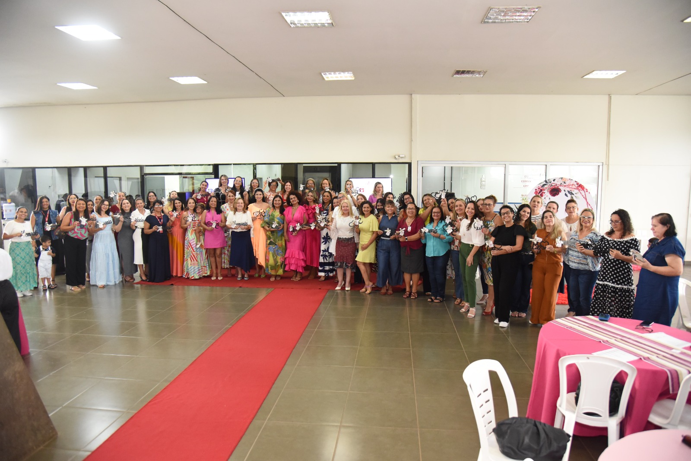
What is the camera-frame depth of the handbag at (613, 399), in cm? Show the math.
Edge pixels: (574, 397), (621, 397)
Actual size across the line of sight ≈ 27.9 cm
Size in pixels = 621 - 574 = 47 px
Focal length ≈ 410 px
Depth = focal length · actual size / size in pixels = 410 · 27.9 / 47 = 243.4 cm
